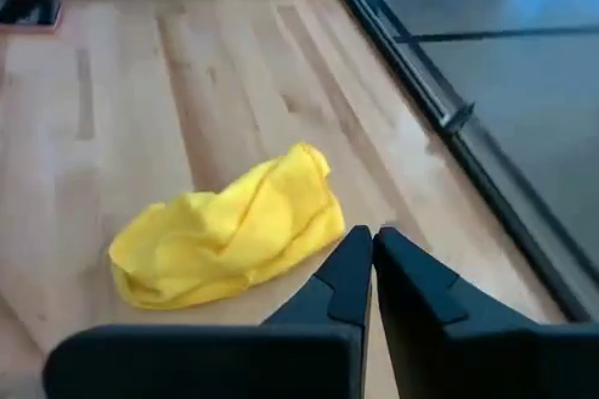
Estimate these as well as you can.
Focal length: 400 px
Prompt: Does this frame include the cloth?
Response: Yes.

